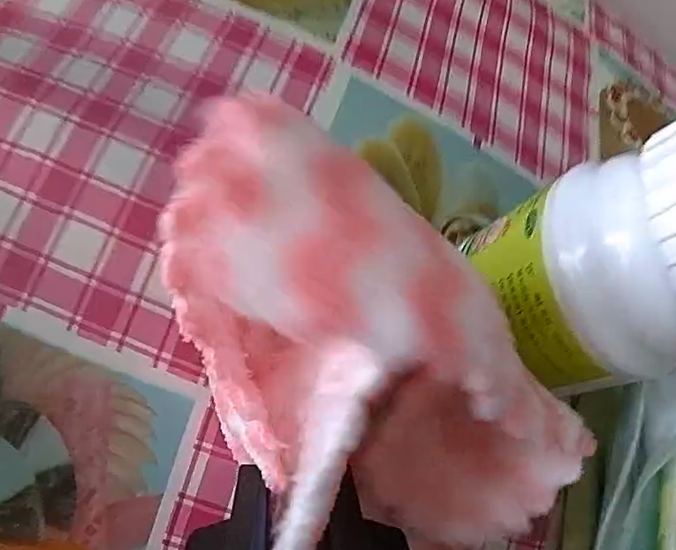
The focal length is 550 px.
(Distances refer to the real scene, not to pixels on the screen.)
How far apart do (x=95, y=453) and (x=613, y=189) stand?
0.135m

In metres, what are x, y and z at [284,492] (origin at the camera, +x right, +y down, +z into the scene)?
(-0.009, 0.038, 0.089)

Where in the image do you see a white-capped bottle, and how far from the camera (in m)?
(644,257), 0.099 m

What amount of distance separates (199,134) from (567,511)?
17.0cm

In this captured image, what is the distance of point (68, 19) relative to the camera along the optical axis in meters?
0.148

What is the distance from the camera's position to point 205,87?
15.9 cm

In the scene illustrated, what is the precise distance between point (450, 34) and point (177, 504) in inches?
8.06

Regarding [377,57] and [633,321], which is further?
[377,57]

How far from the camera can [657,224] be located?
3.74 inches

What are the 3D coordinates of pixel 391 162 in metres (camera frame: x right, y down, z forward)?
(0.018, -0.038, 0.178)

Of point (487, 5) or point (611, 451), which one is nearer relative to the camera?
point (611, 451)

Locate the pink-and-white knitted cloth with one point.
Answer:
(335, 301)

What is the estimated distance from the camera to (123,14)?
15.6 cm

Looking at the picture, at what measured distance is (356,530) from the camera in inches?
3.30

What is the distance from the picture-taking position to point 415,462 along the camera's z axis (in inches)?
3.61

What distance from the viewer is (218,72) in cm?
16.3

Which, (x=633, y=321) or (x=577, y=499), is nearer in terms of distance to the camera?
(x=633, y=321)

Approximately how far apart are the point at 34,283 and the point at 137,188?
38 mm

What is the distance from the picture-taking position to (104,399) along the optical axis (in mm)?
121
